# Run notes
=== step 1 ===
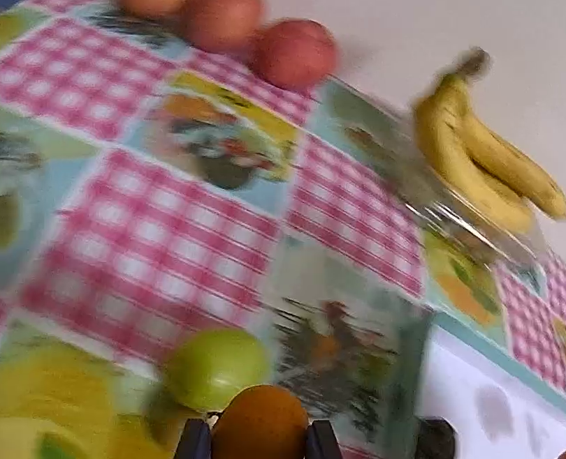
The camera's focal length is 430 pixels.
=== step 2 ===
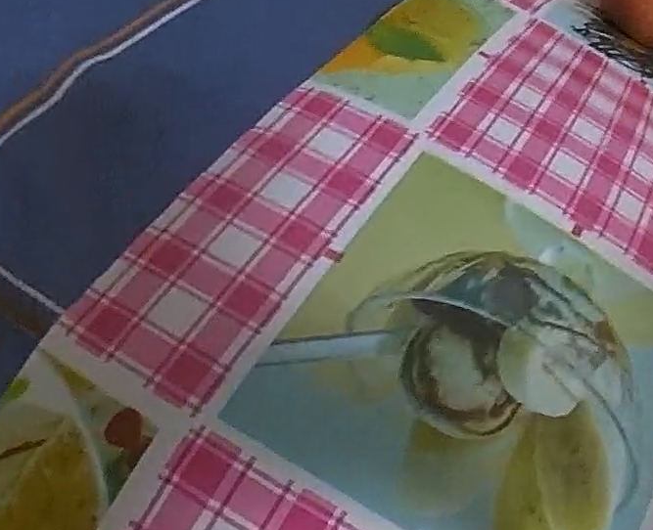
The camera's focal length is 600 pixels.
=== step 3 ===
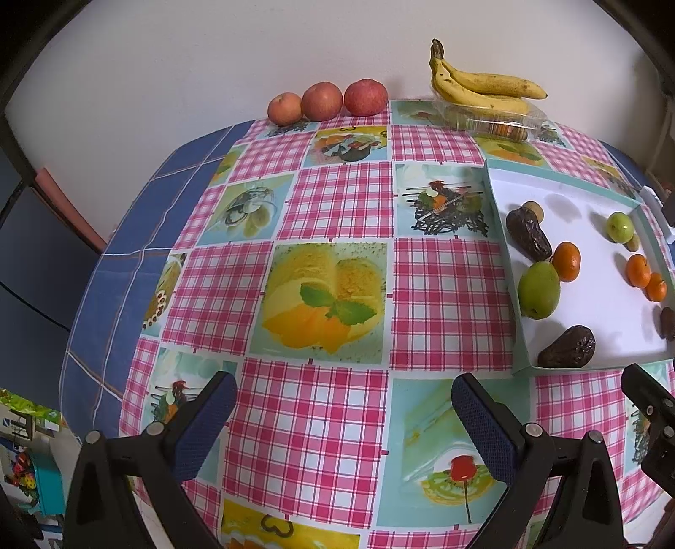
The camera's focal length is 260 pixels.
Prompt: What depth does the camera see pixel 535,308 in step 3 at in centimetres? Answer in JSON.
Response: {"estimate_cm": 15.3}

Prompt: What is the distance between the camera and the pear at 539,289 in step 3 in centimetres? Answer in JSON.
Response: {"estimate_cm": 15.2}

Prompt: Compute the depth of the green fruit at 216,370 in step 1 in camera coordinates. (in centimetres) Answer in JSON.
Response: {"estimate_cm": 17.7}

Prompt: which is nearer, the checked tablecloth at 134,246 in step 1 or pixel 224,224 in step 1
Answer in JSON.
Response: {"estimate": "checked tablecloth at 134,246 in step 1"}

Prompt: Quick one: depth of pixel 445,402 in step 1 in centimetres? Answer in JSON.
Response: {"estimate_cm": 27.1}

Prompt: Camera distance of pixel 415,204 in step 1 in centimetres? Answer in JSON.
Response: {"estimate_cm": 36.8}

